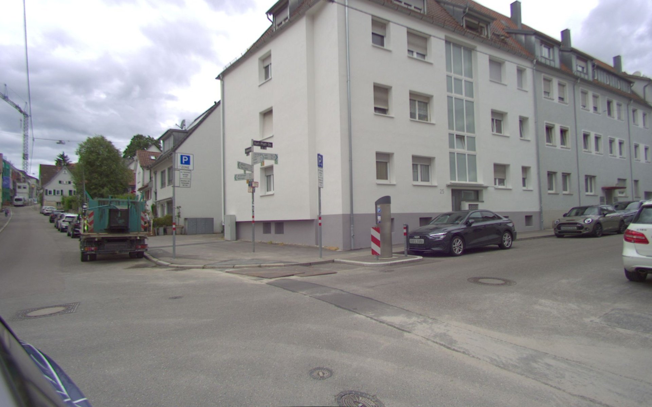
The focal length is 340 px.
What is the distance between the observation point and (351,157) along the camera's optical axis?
513 inches

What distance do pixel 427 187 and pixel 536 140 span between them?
394 inches

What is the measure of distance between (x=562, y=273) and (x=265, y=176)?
12.9 meters

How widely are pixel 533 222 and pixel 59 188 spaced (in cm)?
9280

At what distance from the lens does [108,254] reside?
11.8m

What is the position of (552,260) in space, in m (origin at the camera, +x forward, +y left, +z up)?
(8.88, -6.07, -1.48)

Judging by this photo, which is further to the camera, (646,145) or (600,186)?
(646,145)

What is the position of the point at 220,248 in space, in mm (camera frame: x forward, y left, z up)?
(16523, 4886, -2172)

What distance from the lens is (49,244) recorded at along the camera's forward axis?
22455 mm

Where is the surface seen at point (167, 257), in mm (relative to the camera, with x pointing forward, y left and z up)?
(13376, 6054, -2135)

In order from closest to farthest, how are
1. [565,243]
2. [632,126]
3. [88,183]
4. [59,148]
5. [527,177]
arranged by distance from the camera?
[565,243] → [527,177] → [59,148] → [632,126] → [88,183]

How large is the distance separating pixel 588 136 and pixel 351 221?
20.7 m

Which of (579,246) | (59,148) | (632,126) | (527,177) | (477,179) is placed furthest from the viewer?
(632,126)

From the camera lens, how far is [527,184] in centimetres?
1916

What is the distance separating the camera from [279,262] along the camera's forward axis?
10.9 meters

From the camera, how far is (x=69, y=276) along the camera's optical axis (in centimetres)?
990

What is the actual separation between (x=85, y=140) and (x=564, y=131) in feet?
178

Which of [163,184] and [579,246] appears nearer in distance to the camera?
[579,246]

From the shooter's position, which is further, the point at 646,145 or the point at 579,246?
the point at 646,145

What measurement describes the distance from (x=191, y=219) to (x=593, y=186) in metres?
29.3

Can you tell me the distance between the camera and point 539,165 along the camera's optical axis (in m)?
20.0

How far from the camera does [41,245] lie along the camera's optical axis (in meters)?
21.5

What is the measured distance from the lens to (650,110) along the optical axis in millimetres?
28970
